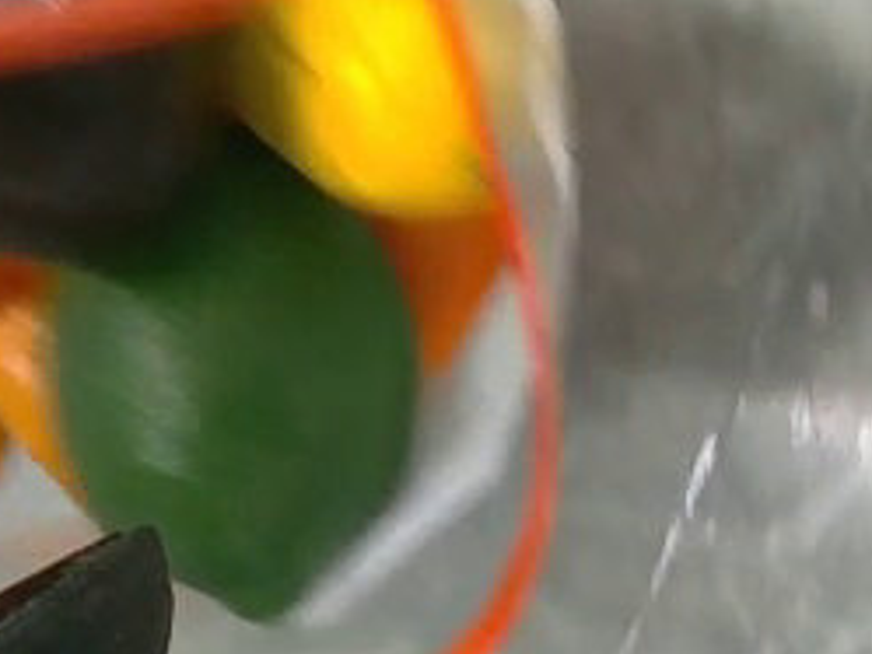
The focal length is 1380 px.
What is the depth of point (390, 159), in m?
0.208
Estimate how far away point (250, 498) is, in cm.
21.9
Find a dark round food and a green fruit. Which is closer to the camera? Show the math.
Dark round food: pixel (40, 162), depth: about 19.8 cm
Green fruit: pixel (236, 354), depth: about 22.0 cm
Compare the depths: 19.8 < 22.0
Answer: dark round food
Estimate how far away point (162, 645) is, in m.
0.146
